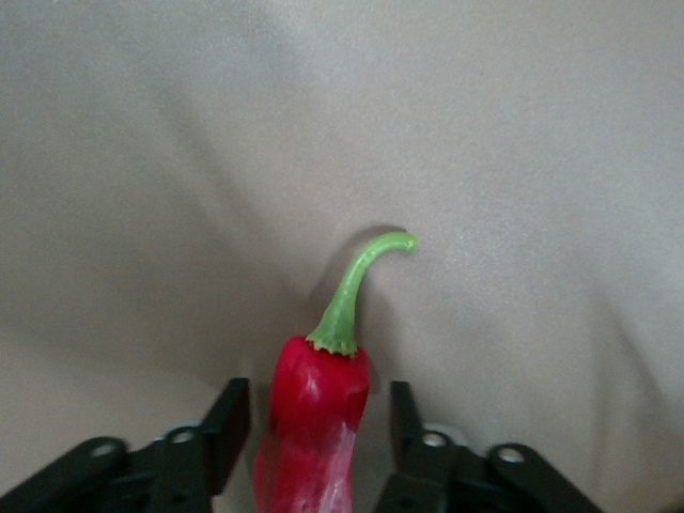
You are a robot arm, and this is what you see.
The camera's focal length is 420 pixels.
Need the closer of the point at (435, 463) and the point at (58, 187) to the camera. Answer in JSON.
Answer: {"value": "point at (435, 463)"}
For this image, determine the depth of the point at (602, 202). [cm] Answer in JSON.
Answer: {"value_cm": 14.9}
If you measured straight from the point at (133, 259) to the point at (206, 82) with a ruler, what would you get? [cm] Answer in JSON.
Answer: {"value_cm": 6.5}
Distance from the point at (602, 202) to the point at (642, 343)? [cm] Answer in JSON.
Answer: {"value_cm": 6.2}
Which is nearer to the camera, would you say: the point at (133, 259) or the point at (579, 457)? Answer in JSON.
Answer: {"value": "point at (133, 259)"}
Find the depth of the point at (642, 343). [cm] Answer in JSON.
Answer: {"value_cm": 16.4}
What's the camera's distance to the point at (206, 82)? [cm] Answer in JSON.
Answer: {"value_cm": 13.2}
